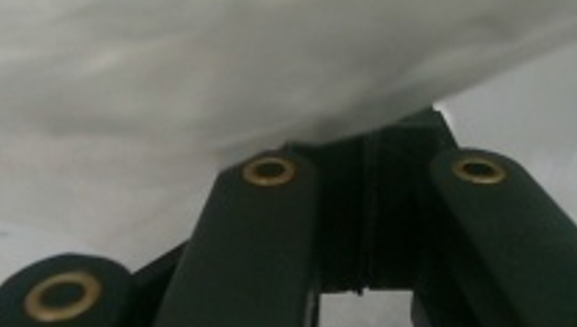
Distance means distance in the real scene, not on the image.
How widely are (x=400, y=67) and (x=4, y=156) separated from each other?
0.354 ft

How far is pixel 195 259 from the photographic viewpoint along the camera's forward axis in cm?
6.7

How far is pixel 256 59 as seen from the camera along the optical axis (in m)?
0.17

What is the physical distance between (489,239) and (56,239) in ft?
0.34

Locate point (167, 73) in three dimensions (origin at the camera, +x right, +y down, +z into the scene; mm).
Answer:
(-33, -25, 163)

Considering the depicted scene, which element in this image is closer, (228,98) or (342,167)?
(342,167)

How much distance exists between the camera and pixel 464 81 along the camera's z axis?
168 millimetres

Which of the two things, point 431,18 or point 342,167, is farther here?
point 431,18

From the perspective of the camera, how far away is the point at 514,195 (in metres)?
0.08

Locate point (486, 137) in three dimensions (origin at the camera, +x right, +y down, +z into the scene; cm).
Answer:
(5.1, -0.7, 15.4)

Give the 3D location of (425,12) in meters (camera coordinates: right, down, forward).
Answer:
(0.041, -0.045, 0.176)

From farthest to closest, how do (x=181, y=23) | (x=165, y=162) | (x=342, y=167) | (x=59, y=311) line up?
(x=181, y=23) → (x=165, y=162) → (x=342, y=167) → (x=59, y=311)

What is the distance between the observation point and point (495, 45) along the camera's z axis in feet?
0.58

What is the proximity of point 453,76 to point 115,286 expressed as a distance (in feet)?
0.43

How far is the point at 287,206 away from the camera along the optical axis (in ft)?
0.25

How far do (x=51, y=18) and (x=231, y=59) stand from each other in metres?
0.05

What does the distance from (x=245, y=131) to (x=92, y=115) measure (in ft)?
0.13

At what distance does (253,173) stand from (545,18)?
0.14 m

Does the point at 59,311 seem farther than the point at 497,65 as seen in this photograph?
No

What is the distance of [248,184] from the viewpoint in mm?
82

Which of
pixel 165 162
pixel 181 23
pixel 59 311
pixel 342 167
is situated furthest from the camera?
pixel 181 23

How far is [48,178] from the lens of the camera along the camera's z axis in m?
0.15

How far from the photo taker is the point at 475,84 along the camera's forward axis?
0.538 feet
